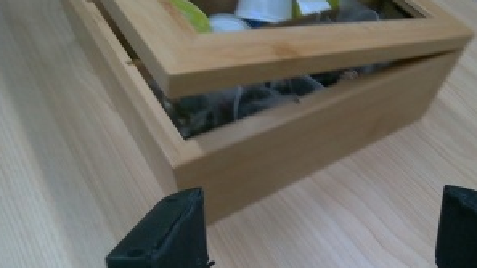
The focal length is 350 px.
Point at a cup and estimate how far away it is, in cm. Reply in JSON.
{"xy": [265, 10], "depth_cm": 26.2}
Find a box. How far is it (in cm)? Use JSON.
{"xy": [256, 154], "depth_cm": 19.9}
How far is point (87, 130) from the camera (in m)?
0.26
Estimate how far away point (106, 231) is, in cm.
21.6
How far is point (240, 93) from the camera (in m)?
0.19
